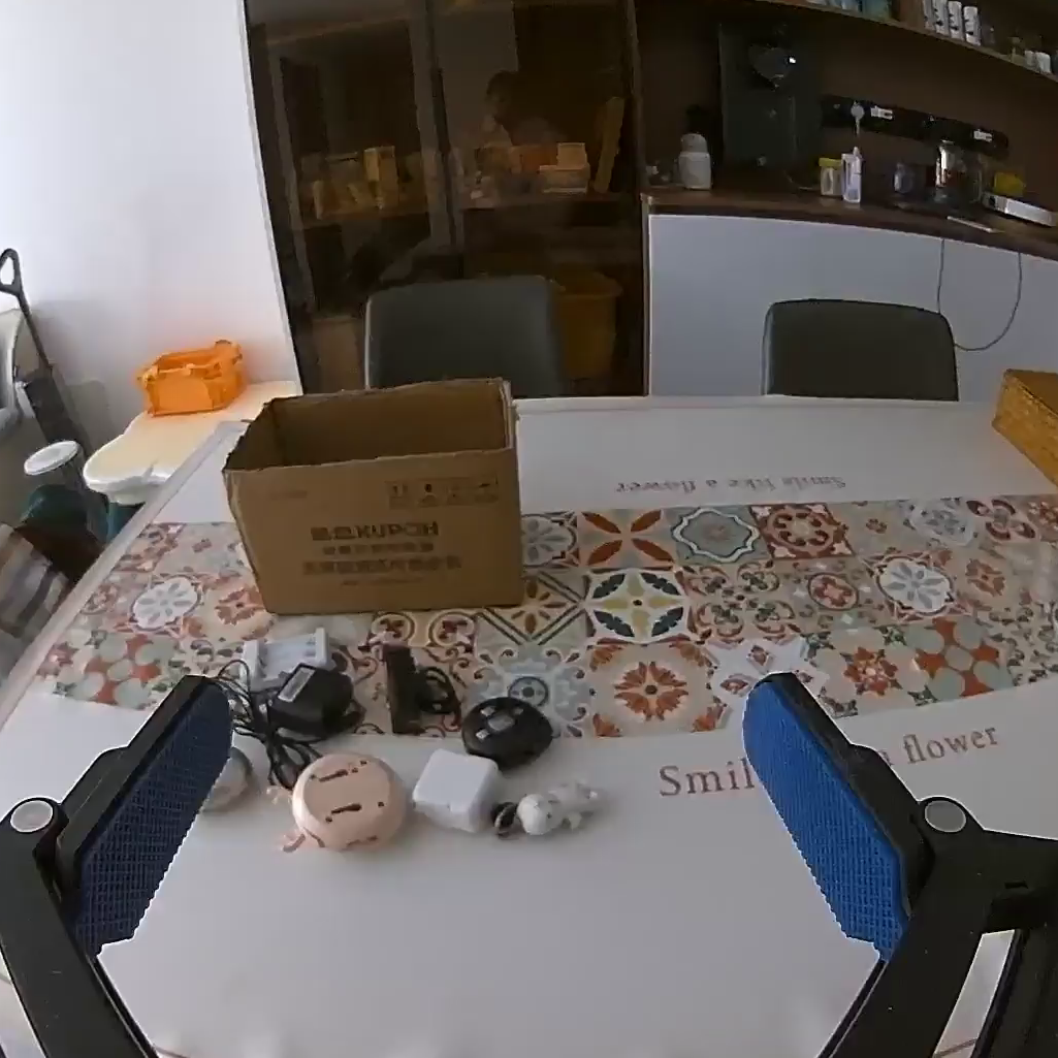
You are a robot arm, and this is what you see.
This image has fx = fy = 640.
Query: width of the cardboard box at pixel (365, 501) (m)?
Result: 0.225m wide.
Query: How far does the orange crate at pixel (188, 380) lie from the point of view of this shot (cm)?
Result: That's 166.6cm.
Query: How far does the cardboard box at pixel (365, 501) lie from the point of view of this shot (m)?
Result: That's 0.476m.
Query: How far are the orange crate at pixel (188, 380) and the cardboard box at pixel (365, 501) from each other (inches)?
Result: 57.4in
